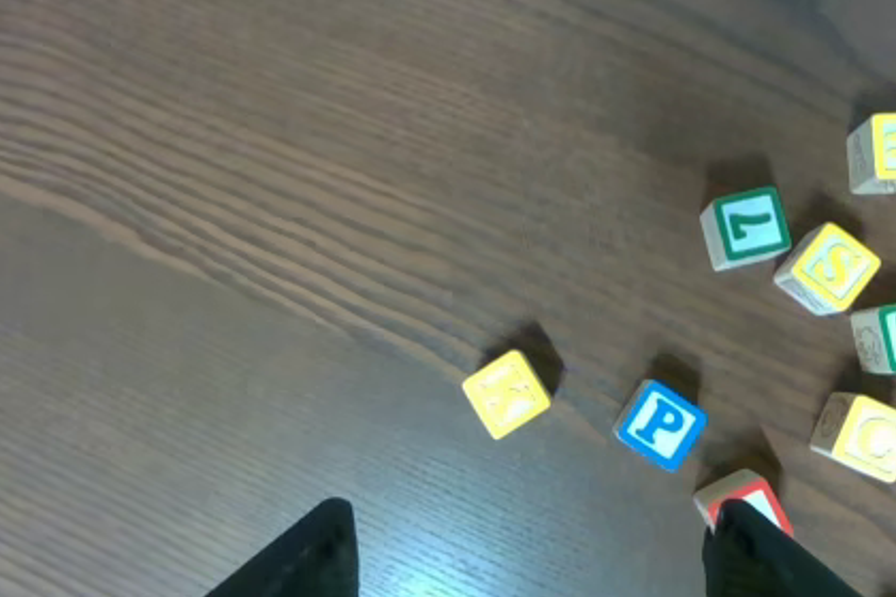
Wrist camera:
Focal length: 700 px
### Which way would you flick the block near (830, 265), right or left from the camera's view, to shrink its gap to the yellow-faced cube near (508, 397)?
left

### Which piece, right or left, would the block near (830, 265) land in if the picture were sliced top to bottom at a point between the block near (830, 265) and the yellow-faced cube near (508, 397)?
right

